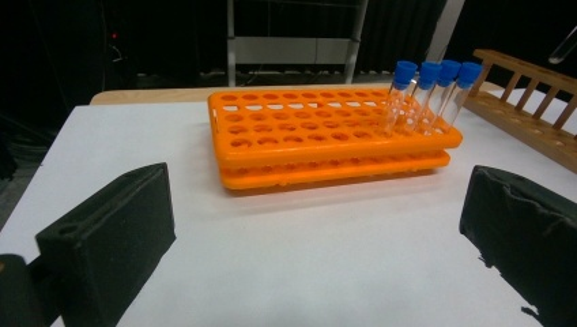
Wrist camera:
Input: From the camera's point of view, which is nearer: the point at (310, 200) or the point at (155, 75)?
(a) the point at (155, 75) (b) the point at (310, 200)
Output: (b)
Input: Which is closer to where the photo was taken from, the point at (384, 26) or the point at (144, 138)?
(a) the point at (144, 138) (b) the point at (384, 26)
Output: (a)
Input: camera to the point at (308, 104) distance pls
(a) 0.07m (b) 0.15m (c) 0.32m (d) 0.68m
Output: (c)
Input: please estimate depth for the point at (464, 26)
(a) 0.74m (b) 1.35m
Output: (b)
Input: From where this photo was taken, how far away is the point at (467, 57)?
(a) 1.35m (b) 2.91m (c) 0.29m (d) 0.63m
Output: (a)
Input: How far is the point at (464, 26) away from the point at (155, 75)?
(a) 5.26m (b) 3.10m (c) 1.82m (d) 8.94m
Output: (c)
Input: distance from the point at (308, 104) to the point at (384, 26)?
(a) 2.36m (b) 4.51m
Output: (a)
